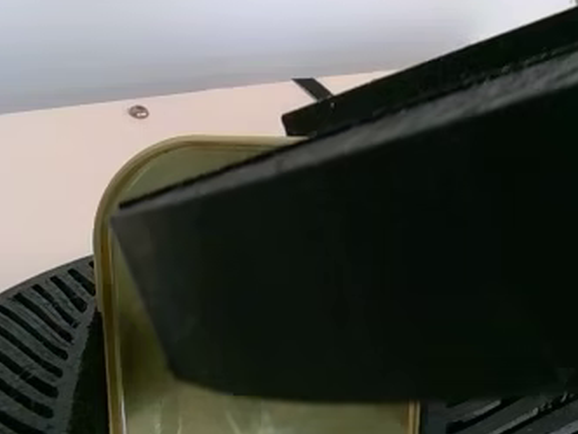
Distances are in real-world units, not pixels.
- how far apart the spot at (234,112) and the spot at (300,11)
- about 142 mm
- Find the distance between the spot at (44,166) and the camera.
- about 435 mm
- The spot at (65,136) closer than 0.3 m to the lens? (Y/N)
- N
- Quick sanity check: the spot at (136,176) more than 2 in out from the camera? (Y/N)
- Y
